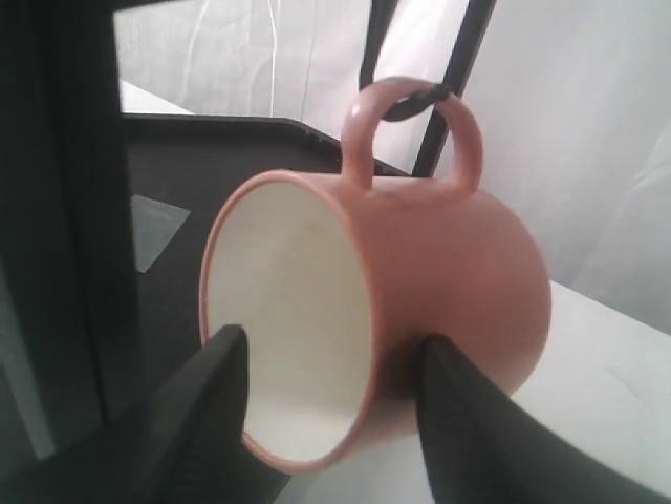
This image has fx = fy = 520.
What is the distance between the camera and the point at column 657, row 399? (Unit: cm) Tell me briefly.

It's about 44 cm away.

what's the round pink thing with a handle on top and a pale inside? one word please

mug

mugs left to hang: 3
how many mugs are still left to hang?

there are 3 mugs left to hang.

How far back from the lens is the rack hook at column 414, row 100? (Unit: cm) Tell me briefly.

Depth: 14 cm.

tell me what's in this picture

a pink mug with a cream inside hangs by its handle from a dark hook, with two black gripper fingers in front and a pale backdrop behind.

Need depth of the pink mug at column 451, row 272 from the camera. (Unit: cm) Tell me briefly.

13 cm or so.

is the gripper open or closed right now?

the gripper is open, with a gap between its two fingers.

